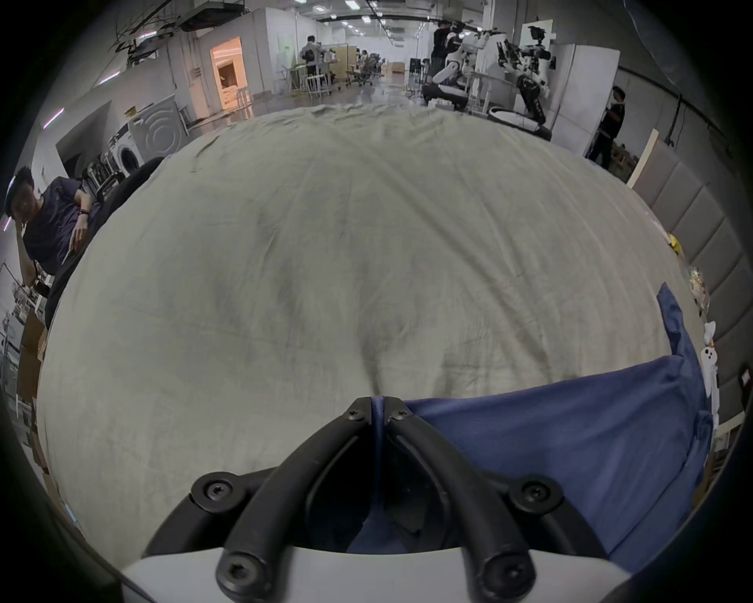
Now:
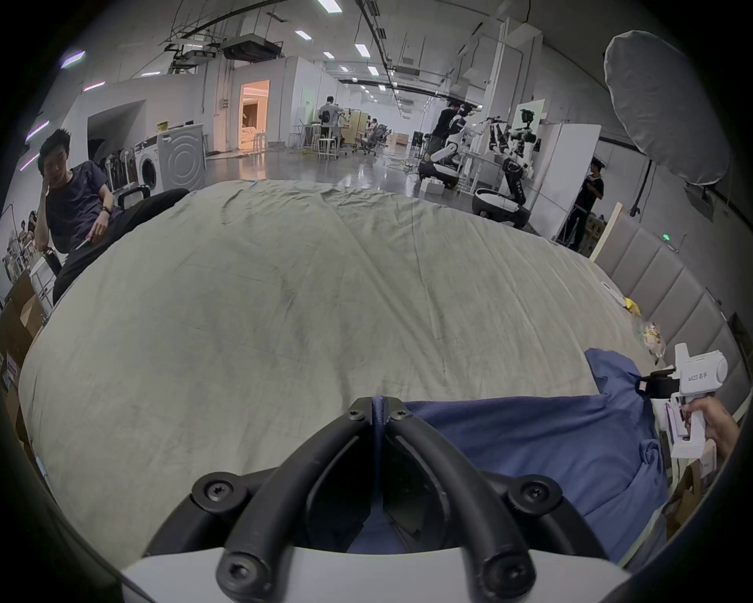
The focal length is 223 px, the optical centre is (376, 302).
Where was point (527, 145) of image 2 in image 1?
[542, 62]
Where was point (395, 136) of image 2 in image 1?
[390, 65]
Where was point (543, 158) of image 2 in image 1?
[559, 79]
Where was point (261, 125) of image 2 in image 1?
[241, 81]
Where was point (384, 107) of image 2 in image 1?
[372, 39]
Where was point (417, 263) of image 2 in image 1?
[456, 169]
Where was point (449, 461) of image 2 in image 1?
on the gripper
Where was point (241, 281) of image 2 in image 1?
[205, 230]
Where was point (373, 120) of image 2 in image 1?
[363, 52]
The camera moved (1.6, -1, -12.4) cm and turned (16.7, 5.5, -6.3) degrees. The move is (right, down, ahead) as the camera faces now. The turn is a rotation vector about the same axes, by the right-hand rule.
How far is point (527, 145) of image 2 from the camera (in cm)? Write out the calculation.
Same point in image 1: (542, 62)
Lens distortion: too large to triangulate
Depth by eye: about 164.2 cm
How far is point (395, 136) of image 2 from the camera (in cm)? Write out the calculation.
Same point in image 1: (390, 65)
Lens distortion: too large to triangulate
Depth by eye: about 528.4 cm
